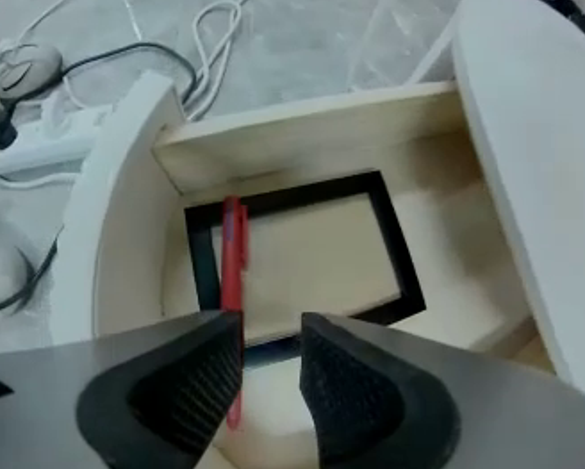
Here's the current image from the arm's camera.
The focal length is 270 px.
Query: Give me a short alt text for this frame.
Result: Wrist-camera view of a two-finger gripper over an open drawer with a red pen and a black rectangular outline inside.
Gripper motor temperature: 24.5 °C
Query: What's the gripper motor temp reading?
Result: The gripper motor is at 24.5 °C.
Query: Please determine how far apart the spot at pixel (286, 197) and the red pen at pixel (232, 254) are. No need to be exact. Spell it out.
Result: Fifty-five millimetres.
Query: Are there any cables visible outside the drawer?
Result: Yes, there are white and dark cables on the surface outside it.
Query: Are the camera and the spot at pixel (286, 197) less than 120 millimetres apart?
Result: No.
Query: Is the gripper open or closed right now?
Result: It's open, with a gap between the two fingers.
